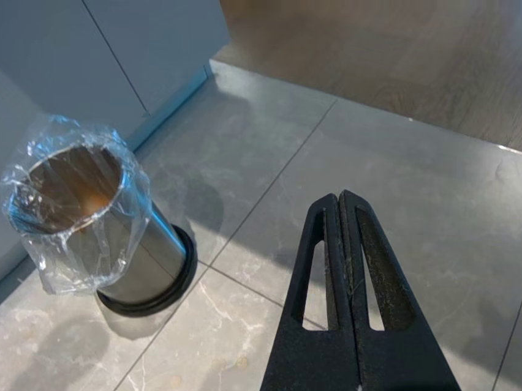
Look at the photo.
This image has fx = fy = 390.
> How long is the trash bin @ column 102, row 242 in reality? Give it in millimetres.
roughly 379 mm
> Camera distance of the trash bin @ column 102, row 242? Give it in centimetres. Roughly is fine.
roughly 59 cm
